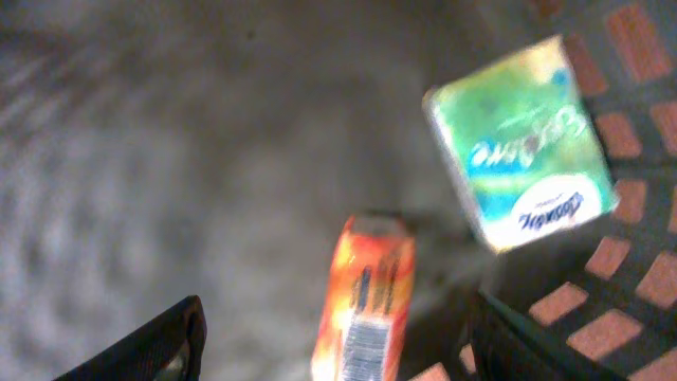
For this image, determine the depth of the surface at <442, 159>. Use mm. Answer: Approx. 159 millimeters
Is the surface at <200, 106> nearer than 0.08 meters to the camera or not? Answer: No
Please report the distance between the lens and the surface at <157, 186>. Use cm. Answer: Approx. 16 centimeters
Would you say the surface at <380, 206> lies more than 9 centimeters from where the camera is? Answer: Yes
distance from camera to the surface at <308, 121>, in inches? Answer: Approx. 6 inches
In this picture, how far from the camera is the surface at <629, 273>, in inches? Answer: Approx. 5 inches
